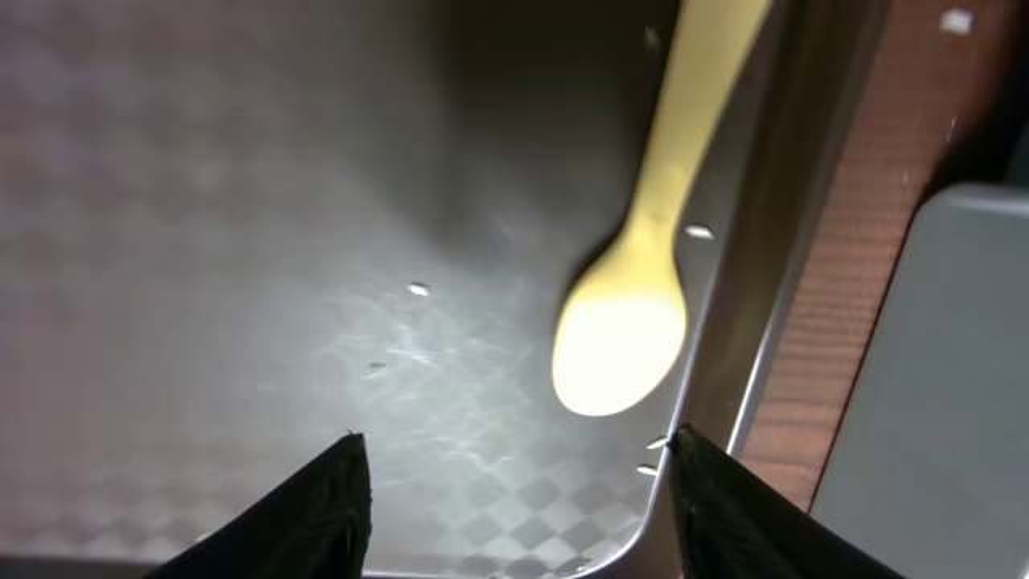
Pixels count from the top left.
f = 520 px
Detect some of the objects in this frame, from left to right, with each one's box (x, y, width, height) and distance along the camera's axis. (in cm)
gray metal baking tray: [0, 0, 881, 579], 13.7 cm
yellow spoon: [551, 0, 218, 417], 14.3 cm
gray metal baking tray: [812, 183, 217, 396], 13.6 cm

